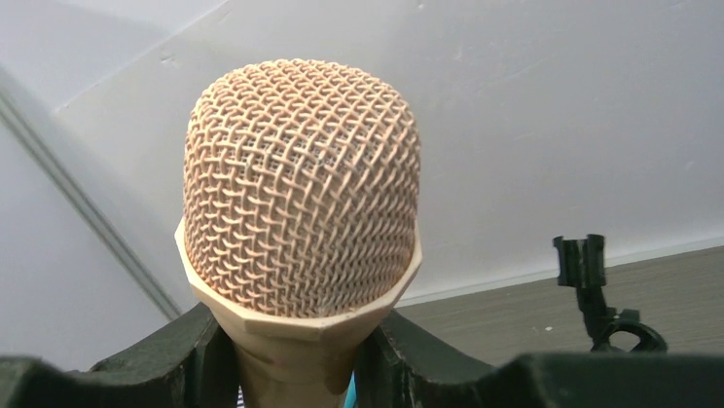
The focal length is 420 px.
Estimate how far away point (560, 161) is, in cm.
60.1
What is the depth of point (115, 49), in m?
0.682
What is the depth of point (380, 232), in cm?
7.4
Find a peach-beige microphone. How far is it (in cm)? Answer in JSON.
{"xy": [298, 241], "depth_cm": 7.1}
